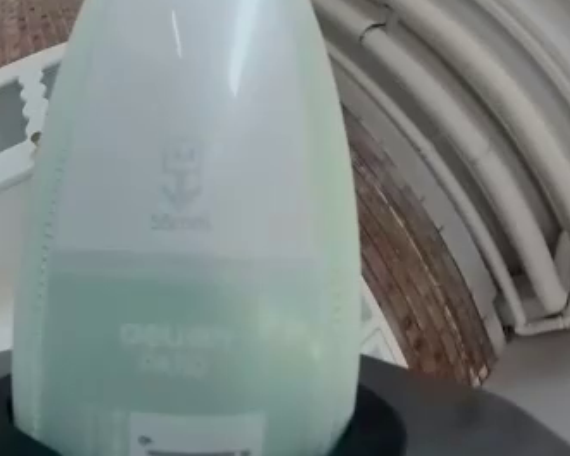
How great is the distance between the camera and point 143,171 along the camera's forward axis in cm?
6.0

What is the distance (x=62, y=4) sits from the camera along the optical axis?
0.704 m

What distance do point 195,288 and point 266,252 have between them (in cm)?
2.0

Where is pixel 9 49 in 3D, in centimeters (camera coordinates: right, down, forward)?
(-110.8, -80.4, 53.4)

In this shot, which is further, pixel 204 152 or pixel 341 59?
pixel 341 59

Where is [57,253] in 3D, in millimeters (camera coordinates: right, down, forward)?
(-56, 8, 48)

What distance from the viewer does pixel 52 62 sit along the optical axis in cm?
27.8

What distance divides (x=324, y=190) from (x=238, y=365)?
5.3 cm

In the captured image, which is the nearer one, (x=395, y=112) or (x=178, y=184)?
(x=178, y=184)

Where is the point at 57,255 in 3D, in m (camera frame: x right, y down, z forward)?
(-0.056, 0.008, 0.048)

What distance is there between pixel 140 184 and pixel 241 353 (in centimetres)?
5.1

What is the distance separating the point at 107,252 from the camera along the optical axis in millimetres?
54

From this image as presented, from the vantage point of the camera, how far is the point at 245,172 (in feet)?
0.231

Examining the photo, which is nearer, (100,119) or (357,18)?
(100,119)

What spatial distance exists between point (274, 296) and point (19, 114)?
47.6cm

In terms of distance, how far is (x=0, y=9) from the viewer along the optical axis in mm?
533

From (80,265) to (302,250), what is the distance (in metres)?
0.059

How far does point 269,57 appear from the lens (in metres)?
0.077

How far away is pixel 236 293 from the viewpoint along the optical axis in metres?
0.065

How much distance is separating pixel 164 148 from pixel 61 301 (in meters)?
0.050

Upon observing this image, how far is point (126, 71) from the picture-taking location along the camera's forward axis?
60 millimetres
